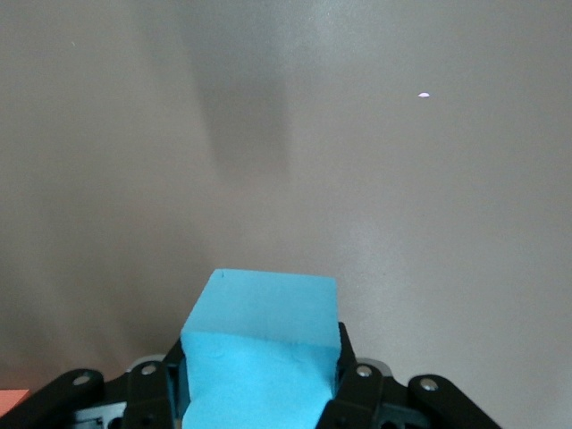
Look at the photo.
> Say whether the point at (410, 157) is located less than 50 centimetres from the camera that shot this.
yes
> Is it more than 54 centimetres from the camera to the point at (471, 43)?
no
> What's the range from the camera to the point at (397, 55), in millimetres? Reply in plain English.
Looking through the camera, the point at (397, 55) is about 298 millimetres away.
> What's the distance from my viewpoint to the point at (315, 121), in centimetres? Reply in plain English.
The z-distance from the camera to the point at (315, 121) is 31.8 centimetres.
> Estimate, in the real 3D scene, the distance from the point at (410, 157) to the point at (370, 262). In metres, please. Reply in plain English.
The estimated distance from the point at (370, 262) to the point at (410, 157) is 0.110 metres.
